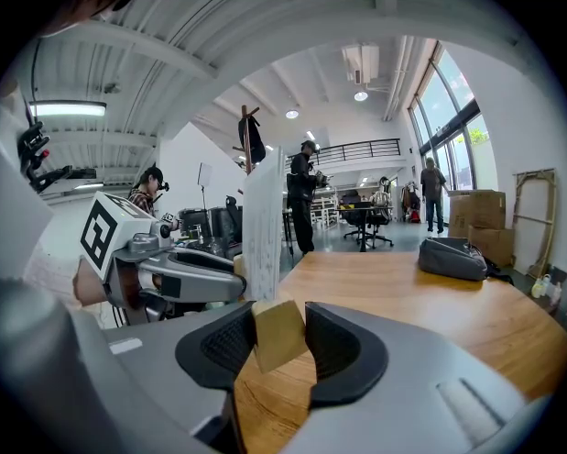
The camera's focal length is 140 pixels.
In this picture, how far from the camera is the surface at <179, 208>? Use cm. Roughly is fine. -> about 225 centimetres
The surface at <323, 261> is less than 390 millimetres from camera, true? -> nope
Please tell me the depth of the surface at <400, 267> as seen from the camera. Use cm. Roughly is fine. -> about 52 centimetres
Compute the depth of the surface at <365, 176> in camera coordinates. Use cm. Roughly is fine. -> about 542 centimetres
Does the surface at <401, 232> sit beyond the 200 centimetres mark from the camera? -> yep
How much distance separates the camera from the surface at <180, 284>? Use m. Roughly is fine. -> about 0.10 metres
